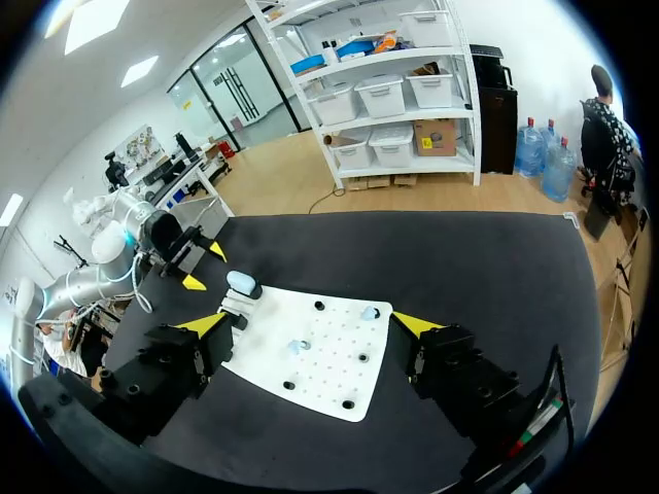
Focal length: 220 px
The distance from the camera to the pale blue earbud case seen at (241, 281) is 0.32 m.
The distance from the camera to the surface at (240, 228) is 0.54 m.
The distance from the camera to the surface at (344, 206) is 1.67 m.
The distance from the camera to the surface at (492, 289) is 0.22 m.
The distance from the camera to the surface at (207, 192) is 3.06 m.
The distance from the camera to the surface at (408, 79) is 0.95 m.
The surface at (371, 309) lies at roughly 0.26 m from the camera.
